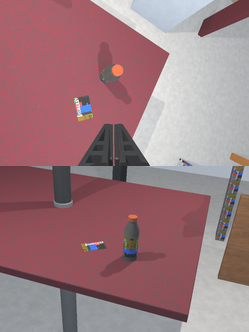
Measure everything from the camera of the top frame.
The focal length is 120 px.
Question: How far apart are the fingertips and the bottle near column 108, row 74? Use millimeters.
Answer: ~256mm

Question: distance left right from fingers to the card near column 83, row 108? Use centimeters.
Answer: 10.9cm left

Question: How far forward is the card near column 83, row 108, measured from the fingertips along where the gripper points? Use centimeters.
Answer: ~31.8cm

